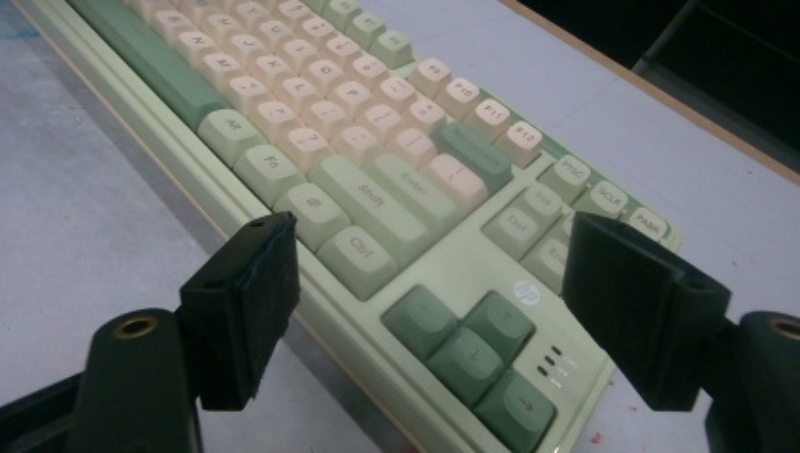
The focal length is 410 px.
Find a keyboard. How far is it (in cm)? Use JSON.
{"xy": [278, 99], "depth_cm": 17.6}
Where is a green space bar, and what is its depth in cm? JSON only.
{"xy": [165, 70], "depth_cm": 16.3}
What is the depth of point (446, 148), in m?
0.179
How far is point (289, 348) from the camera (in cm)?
13.6
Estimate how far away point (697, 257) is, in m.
0.236
